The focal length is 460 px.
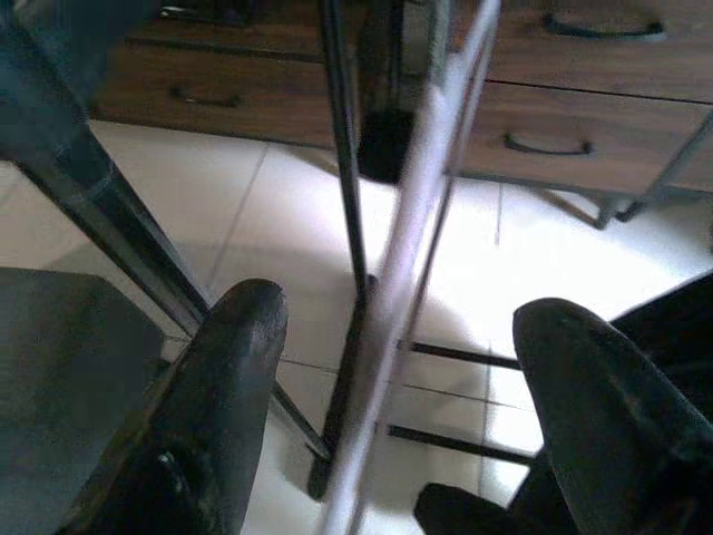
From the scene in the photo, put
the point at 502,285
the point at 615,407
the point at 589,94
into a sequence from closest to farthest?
1. the point at 615,407
2. the point at 589,94
3. the point at 502,285

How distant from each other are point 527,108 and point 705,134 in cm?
25.6

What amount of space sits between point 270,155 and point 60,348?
27.05 inches

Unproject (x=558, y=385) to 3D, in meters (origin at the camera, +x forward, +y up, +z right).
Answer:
(0.080, -0.021, 0.036)

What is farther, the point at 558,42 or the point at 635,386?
the point at 558,42

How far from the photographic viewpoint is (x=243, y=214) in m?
0.94

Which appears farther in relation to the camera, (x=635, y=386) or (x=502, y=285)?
(x=502, y=285)

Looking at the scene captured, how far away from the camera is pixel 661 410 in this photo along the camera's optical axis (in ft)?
0.21

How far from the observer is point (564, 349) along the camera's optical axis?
0.266 feet

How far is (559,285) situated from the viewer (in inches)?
34.25

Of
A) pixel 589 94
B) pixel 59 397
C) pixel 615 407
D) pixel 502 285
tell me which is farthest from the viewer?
pixel 502 285

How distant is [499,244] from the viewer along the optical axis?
0.92 meters

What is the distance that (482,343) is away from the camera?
2.692 ft

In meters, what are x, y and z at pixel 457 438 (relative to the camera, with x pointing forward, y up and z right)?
(0.730, -0.277, 0.160)

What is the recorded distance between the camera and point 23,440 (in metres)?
0.42

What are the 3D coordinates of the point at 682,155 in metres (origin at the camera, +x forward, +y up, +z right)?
(0.673, 0.174, 0.492)

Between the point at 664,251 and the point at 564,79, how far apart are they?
46.3 cm

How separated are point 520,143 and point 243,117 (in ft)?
1.63

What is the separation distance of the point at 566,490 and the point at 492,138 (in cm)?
71.7

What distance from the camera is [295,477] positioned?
0.69m

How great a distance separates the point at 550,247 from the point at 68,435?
33.69 inches

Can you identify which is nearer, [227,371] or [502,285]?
[227,371]

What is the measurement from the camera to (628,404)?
0.06 meters
